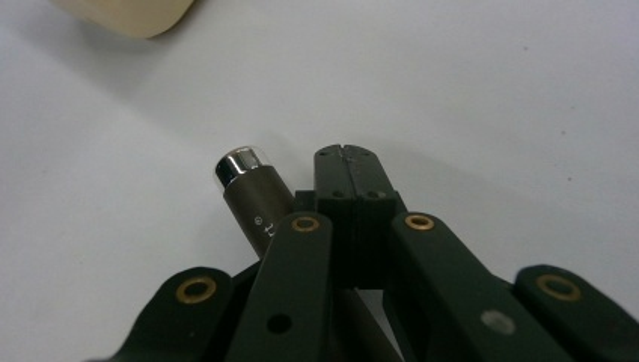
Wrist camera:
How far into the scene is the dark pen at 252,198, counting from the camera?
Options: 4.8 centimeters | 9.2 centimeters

9.2 centimeters

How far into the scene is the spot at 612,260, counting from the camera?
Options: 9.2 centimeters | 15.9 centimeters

9.2 centimeters

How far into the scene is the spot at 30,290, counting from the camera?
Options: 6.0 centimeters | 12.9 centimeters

12.9 centimeters

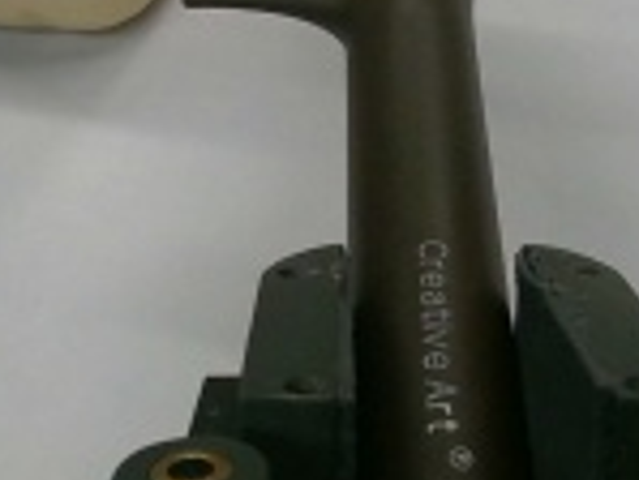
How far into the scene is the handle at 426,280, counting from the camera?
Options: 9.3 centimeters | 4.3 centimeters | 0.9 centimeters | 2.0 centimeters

9.3 centimeters

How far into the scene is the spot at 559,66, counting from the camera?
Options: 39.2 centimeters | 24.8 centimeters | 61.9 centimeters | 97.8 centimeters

24.8 centimeters

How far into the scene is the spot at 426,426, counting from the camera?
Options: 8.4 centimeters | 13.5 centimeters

8.4 centimeters

